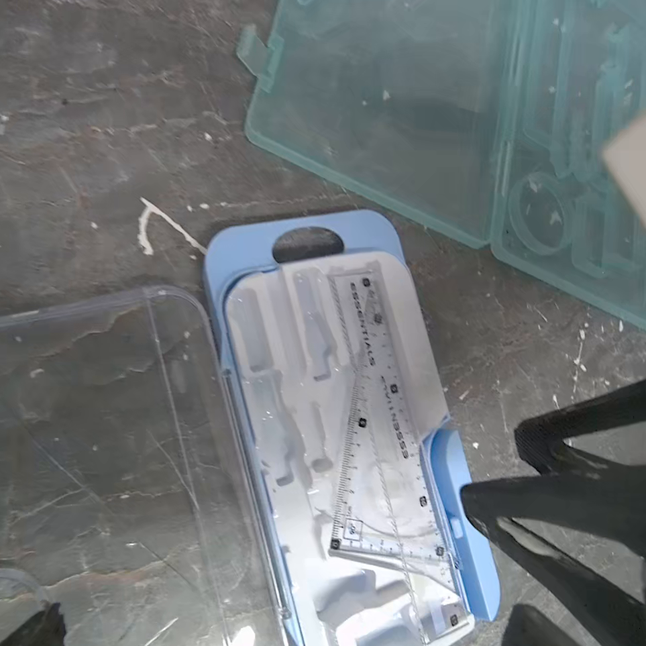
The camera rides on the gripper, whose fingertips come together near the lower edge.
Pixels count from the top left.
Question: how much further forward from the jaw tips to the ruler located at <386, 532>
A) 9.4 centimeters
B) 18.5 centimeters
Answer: A) 9.4 centimeters

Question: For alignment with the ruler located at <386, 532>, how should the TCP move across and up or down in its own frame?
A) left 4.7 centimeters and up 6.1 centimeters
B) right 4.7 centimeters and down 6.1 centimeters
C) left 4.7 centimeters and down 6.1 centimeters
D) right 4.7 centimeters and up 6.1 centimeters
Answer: B) right 4.7 centimeters and down 6.1 centimeters

